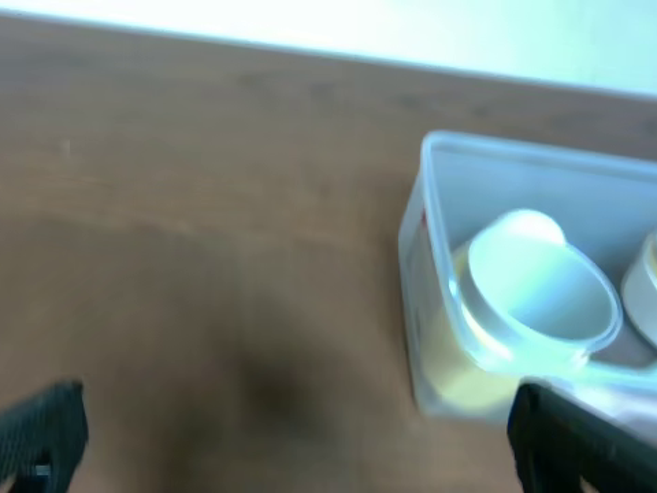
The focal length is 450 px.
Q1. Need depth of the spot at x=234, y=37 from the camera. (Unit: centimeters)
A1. 56.8 centimetres

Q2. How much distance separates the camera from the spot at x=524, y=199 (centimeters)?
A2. 36.7 centimetres

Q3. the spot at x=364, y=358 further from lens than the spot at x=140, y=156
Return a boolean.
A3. false

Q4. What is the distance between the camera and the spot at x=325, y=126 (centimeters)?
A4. 48.6 centimetres

